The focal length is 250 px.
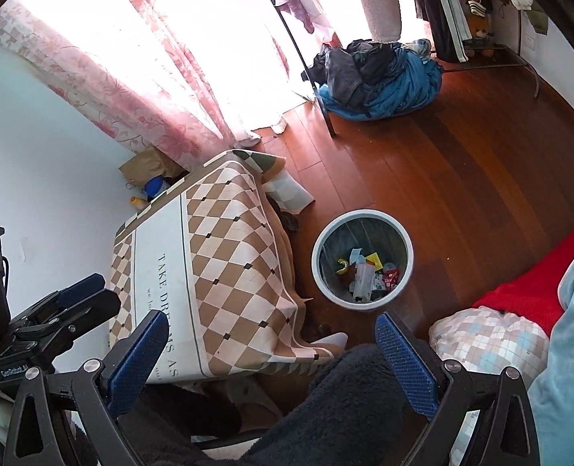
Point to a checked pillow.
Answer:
(487, 338)

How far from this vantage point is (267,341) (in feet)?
1.362

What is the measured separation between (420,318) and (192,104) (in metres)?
1.295

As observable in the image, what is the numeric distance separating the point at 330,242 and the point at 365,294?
19.2cm

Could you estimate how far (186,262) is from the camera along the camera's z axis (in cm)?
56.4

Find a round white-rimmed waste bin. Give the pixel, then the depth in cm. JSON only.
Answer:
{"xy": [319, 249], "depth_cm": 63.0}

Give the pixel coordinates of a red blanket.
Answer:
(522, 290)

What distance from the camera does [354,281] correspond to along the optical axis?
70.2cm

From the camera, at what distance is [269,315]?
44.7cm

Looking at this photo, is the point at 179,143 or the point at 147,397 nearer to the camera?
the point at 147,397

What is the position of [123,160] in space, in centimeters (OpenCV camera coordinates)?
(-100.5, -46.5, 125.7)

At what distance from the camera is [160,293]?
563 mm

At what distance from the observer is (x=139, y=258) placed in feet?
2.167

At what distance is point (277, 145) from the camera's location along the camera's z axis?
1253 millimetres

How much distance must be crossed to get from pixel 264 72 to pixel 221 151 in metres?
0.483

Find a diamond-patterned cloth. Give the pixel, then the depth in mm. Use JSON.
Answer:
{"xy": [212, 257], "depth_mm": 534}

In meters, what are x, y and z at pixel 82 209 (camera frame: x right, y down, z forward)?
(-1.028, -0.129, 0.941)

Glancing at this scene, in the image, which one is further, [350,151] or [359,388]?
[350,151]

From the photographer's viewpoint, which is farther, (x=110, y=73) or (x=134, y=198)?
(x=134, y=198)

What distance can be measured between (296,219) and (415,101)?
0.762m

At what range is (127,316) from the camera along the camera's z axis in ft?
1.926
